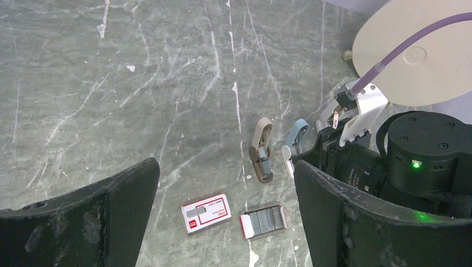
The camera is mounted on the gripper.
> Tell the distance of the fingers tips to the little red box seen at (x=207, y=211). (in mm) Format: JSON
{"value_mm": 222}
